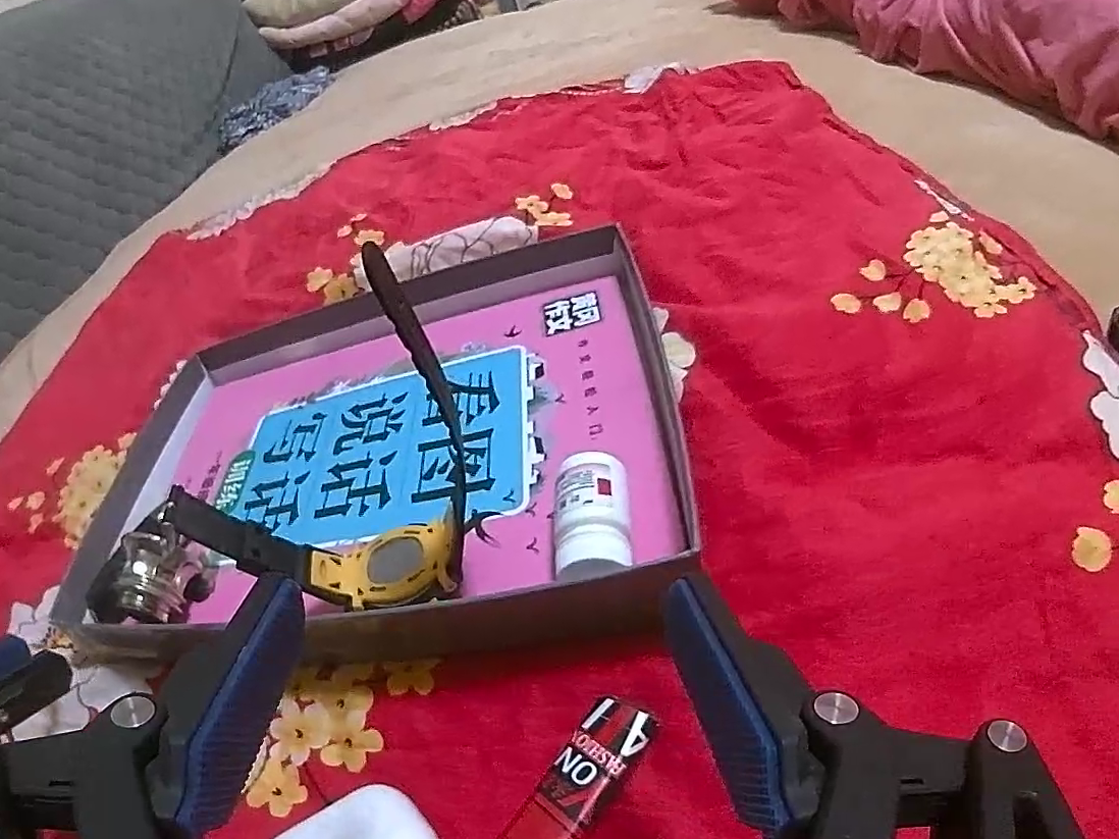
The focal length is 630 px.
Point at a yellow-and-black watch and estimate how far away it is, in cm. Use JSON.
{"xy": [390, 565], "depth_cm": 22.9}
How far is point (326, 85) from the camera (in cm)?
147.2
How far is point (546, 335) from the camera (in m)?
0.33
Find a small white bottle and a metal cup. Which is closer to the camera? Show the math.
Small white bottle: pixel (594, 514), depth ≈ 20.3 cm
Metal cup: pixel (141, 585), depth ≈ 24.6 cm
Compare the depths: 20.3 < 24.6
Answer: small white bottle
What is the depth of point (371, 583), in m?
0.22
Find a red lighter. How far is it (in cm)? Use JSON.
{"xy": [564, 809], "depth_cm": 15.8}
